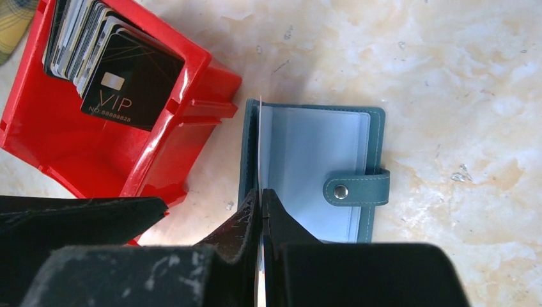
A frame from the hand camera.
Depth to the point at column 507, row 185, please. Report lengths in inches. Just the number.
6.9

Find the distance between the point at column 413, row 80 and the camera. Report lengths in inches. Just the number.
7.2

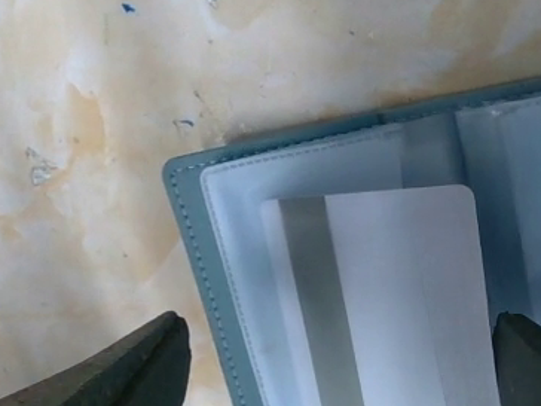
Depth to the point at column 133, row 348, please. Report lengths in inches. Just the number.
4.7

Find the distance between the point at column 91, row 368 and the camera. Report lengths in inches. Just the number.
4.3

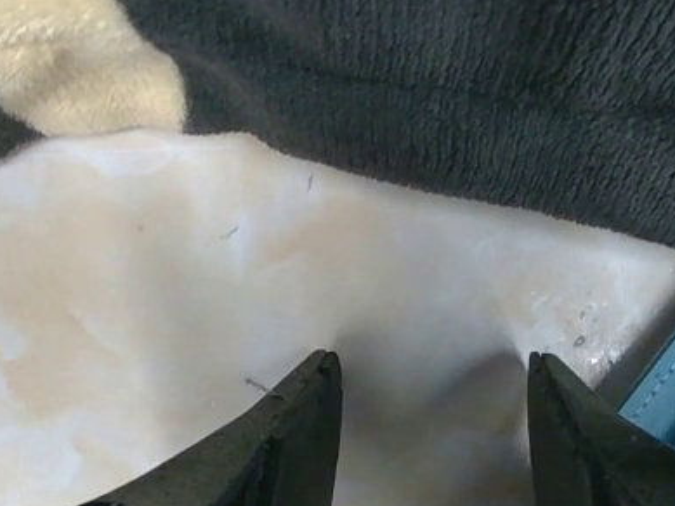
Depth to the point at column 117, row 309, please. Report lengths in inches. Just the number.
6.2

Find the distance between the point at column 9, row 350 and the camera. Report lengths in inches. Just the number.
6.2

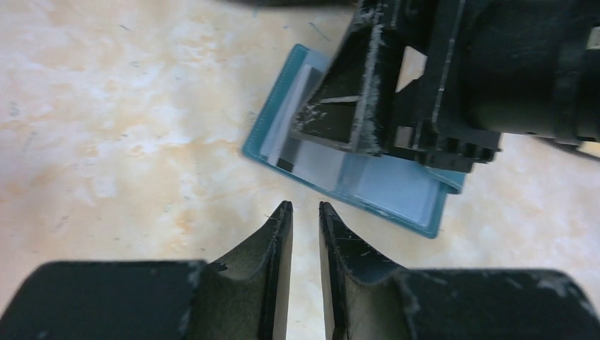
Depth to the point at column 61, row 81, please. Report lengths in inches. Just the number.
8.1

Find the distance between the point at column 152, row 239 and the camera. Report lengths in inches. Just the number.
7.7

